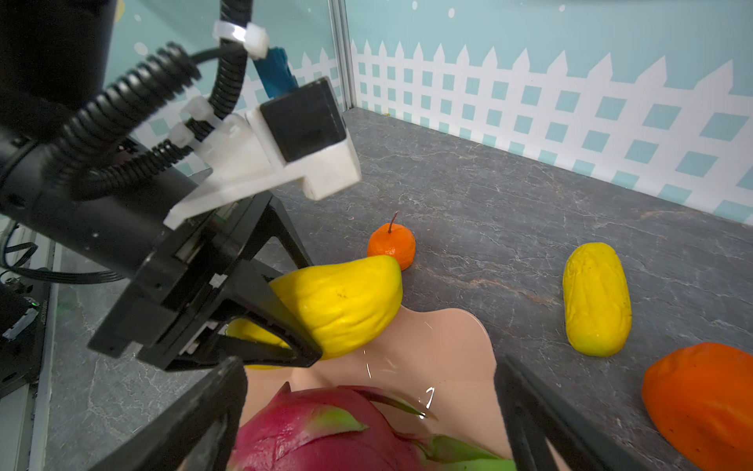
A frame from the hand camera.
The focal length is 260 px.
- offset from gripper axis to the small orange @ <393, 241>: Right by 31 mm, down by 71 mm.
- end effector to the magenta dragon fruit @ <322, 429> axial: 20 mm.
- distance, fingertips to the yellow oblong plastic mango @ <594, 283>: 259 mm.
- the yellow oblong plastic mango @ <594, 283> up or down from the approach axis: Down.
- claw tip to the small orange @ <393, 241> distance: 226 mm.
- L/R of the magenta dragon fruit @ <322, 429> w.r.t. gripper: Left.
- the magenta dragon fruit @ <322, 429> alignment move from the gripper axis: Left by 24 mm, down by 70 mm.
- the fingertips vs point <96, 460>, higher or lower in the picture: Higher.
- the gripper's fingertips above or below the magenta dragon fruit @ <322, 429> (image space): Above.
